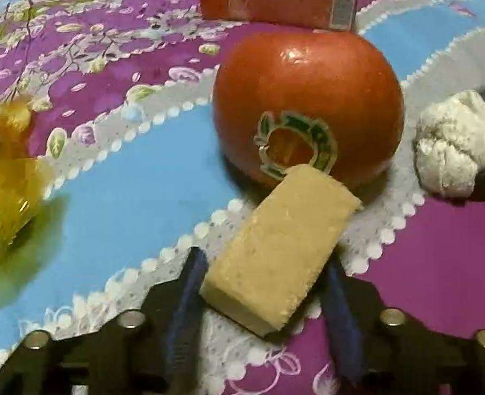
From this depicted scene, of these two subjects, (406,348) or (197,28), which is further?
(197,28)

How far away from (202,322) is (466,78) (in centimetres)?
23.6

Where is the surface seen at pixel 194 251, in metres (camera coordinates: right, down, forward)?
(-0.017, 0.019, 0.115)

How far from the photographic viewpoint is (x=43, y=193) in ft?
0.460

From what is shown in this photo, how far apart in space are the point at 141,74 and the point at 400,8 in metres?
0.253

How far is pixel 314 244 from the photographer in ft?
0.304

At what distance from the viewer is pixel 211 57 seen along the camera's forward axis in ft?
0.665

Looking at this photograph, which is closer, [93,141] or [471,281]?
[471,281]

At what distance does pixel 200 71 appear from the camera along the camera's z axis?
0.629 feet

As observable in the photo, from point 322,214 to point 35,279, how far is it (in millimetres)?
118

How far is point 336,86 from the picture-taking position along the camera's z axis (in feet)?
0.350

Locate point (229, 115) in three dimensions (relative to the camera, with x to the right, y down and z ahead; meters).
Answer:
(-0.005, -0.031, 0.123)

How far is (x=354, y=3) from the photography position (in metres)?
0.220

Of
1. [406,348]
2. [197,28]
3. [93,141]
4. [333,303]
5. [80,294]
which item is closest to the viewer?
[406,348]

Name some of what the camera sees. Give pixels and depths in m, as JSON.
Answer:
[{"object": "tan sponge block", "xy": [282, 246], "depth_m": 0.092}, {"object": "red apple", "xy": [308, 102], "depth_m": 0.108}, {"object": "striped bedspread", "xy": [133, 166], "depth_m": 0.149}]

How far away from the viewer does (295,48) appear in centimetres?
10.8

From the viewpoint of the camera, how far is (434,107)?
0.436 feet

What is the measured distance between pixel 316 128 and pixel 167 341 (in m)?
0.082
